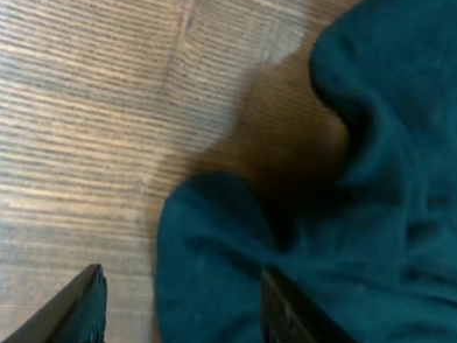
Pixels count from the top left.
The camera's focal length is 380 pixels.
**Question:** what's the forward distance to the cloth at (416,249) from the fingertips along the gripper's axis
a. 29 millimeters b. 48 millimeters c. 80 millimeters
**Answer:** c.

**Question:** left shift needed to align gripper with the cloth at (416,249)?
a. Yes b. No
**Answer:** b.

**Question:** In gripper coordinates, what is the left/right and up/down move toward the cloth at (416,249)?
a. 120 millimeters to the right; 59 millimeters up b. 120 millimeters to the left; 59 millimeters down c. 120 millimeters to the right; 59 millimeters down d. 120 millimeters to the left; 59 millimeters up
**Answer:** c.

